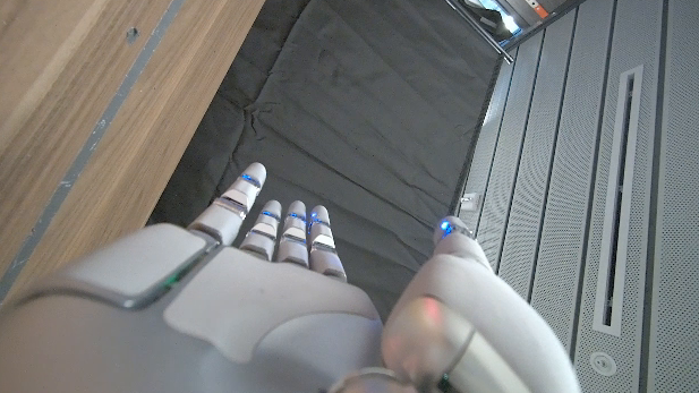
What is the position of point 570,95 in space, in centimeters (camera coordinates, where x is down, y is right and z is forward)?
(-54.1, 128.3, 151.8)

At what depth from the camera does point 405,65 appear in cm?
86.8

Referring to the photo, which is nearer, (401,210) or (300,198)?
(300,198)

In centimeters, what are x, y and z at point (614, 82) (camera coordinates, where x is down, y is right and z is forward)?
(-53.3, 133.7, 132.7)

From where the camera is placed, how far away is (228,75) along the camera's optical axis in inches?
24.15

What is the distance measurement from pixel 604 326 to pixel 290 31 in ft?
4.974

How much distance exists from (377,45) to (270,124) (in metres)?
0.431

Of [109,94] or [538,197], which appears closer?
[109,94]

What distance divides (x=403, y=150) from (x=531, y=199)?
1.075 metres

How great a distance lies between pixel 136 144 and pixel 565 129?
6.244ft

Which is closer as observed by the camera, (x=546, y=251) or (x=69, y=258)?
(x=69, y=258)

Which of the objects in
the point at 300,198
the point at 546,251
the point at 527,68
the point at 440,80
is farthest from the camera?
the point at 527,68

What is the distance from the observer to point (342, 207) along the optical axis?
764 mm

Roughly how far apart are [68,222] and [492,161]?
6.871 feet

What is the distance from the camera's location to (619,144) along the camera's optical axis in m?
1.211

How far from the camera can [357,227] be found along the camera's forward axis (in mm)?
786

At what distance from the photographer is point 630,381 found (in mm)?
914

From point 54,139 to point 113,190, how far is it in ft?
0.434

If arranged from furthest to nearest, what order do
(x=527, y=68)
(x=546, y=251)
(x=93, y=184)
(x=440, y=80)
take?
(x=527, y=68) → (x=546, y=251) → (x=440, y=80) → (x=93, y=184)

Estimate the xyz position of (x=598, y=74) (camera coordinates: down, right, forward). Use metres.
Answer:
(-0.607, 1.339, 1.411)

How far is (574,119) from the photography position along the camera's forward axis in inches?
56.65

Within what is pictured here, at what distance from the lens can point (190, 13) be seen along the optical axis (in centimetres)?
31.6

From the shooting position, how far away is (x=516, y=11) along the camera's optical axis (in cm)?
190.6
